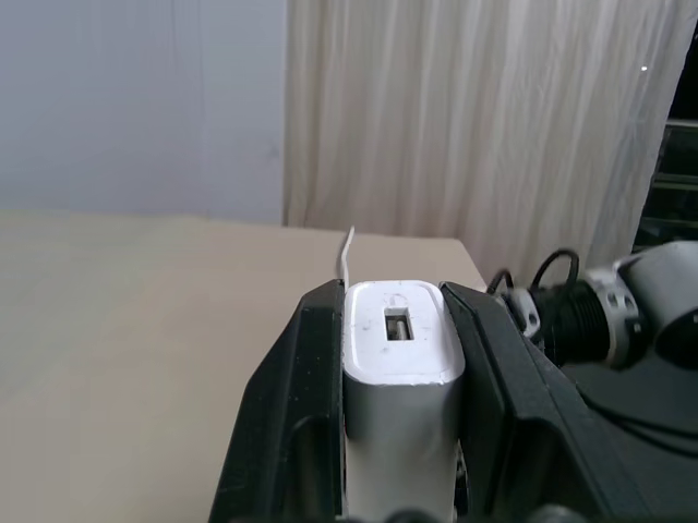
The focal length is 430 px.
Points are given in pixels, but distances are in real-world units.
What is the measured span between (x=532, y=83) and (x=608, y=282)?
1.27m

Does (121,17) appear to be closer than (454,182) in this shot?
Yes

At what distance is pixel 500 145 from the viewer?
140.2 centimetres

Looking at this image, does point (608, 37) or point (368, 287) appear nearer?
point (368, 287)

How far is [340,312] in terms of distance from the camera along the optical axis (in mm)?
84

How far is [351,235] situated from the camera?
2.345ft

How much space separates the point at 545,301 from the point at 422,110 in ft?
3.88

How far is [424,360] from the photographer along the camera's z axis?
7.6 cm

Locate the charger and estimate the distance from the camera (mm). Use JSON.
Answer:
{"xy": [394, 365], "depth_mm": 75}

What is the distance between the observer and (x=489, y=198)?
1473 mm

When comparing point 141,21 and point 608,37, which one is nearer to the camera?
point 141,21

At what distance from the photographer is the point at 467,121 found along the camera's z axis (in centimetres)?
137.2

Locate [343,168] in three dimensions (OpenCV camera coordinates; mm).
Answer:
(-20, -319, 1449)

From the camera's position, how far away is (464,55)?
1.28 metres

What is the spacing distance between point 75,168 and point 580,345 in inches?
37.16

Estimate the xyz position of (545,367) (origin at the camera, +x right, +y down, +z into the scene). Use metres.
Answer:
(0.031, 0.016, 0.067)

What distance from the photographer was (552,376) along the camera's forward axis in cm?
6.5

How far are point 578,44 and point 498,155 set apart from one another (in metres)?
0.39
